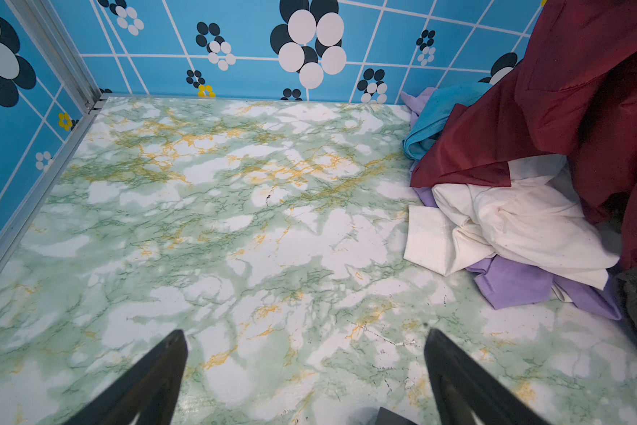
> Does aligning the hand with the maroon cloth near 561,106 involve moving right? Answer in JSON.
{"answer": true}
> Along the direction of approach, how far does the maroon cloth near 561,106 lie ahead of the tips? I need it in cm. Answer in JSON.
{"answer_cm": 17.6}
